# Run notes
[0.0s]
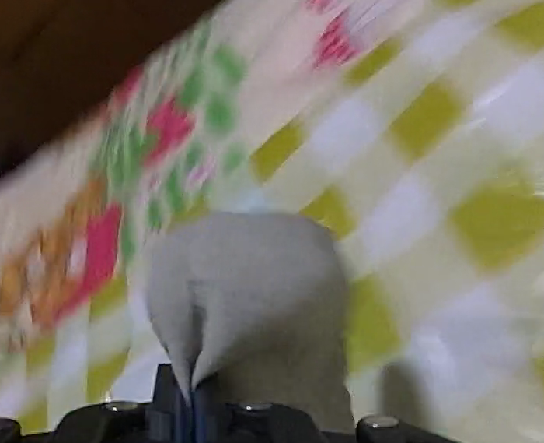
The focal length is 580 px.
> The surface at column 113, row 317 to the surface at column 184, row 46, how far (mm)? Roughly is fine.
710 mm
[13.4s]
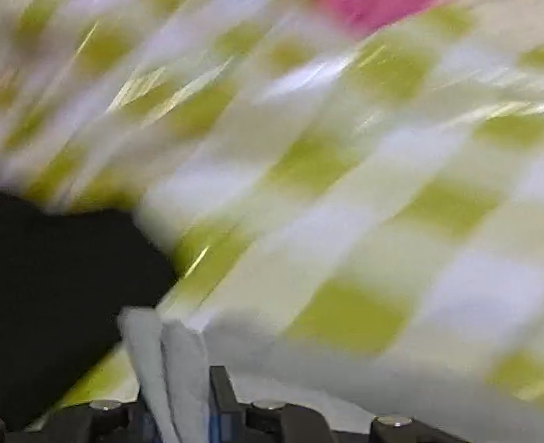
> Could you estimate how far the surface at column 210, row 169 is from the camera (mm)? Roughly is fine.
429 mm
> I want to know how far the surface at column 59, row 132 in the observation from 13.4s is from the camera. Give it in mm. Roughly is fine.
498 mm
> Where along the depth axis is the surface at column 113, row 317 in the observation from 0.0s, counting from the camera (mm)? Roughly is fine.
534 mm
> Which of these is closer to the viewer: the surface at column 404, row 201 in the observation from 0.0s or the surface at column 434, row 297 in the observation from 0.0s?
the surface at column 434, row 297 in the observation from 0.0s
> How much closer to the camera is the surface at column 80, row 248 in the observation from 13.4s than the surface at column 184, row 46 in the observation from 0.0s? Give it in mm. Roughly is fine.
736 mm
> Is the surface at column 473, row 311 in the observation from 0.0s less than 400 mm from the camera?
yes
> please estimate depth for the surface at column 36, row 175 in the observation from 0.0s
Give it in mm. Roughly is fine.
1204 mm
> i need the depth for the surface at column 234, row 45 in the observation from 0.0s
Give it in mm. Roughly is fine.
820 mm
